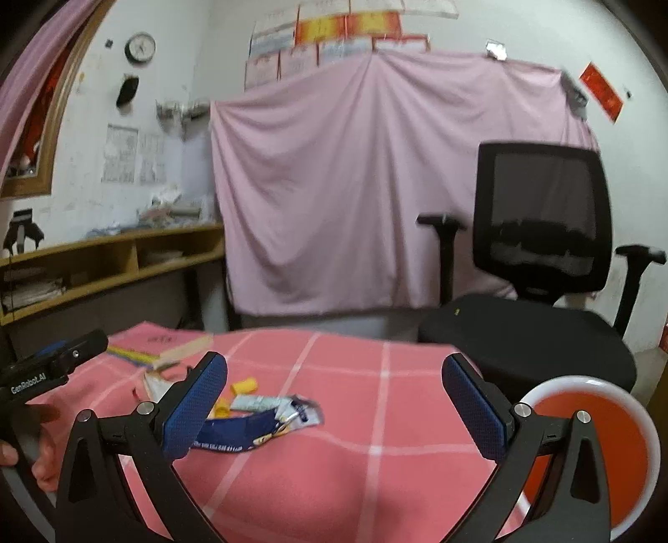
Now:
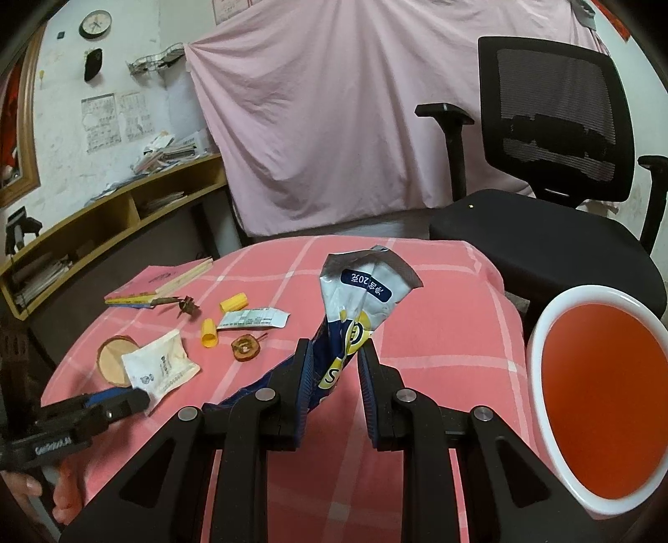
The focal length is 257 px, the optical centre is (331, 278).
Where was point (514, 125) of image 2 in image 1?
[503, 230]
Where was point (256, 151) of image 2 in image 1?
[258, 230]
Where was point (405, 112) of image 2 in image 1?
[403, 211]
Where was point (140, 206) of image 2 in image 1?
[140, 255]
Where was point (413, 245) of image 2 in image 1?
[410, 352]
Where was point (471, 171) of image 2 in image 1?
[459, 271]
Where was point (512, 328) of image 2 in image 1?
hidden
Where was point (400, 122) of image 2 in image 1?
[397, 222]
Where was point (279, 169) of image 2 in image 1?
[277, 252]
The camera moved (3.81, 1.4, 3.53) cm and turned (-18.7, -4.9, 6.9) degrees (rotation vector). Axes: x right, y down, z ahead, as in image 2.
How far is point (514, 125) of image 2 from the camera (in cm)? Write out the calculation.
Same point in image 1: (503, 230)
Lens distortion: too large to triangulate
Depth by eye ≈ 45.7 cm
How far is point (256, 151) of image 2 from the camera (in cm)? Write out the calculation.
Same point in image 1: (258, 230)
Lens distortion: too large to triangulate
Depth by eye ≈ 95.3 cm
